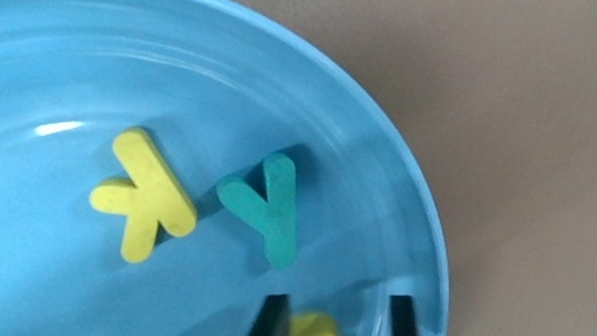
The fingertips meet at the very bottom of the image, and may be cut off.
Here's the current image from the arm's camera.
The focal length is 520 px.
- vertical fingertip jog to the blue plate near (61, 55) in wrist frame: up: 8.3 cm
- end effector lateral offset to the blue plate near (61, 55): left: 6.8 cm
